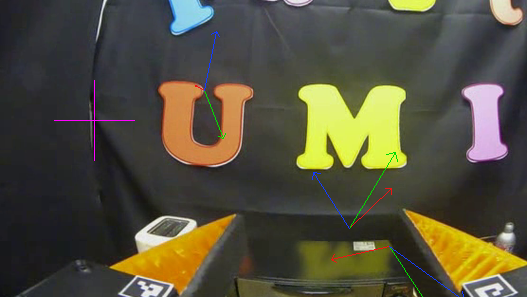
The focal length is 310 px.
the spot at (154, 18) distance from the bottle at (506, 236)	130.0cm
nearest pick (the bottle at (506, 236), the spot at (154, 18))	The bottle at (506, 236)
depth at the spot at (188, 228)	77.1cm
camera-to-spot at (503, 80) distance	71.6cm
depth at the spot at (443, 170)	79.6cm
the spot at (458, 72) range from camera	77.0cm
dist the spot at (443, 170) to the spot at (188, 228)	74.6cm
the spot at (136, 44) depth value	90.8cm
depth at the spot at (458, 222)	79.9cm
